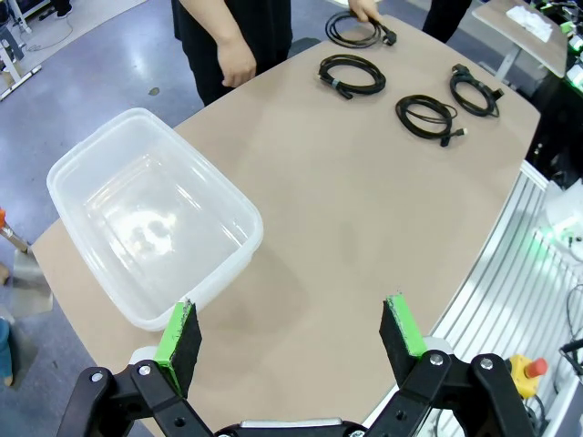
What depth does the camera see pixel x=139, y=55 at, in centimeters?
215.4cm
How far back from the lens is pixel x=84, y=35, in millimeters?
2371mm
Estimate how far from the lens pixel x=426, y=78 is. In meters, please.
0.755m
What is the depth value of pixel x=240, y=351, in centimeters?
43.8cm
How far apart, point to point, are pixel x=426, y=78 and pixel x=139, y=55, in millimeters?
2273mm
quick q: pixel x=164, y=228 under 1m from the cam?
Yes
